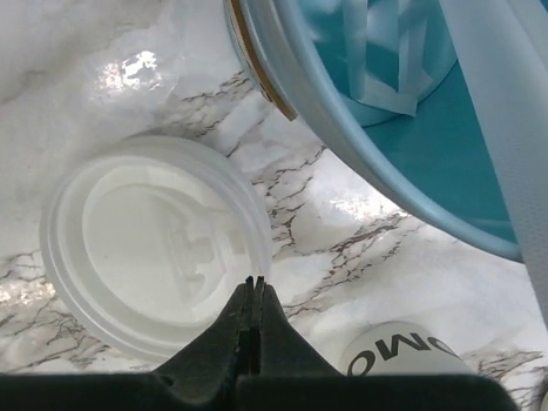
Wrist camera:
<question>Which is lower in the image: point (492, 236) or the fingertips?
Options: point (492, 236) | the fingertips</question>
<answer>the fingertips</answer>
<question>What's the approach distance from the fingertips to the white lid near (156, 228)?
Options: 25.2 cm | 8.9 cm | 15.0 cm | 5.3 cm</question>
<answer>5.3 cm</answer>
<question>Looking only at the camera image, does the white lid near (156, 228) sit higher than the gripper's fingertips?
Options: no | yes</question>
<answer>yes</answer>
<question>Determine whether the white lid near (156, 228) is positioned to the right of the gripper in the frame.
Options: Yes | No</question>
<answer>No</answer>
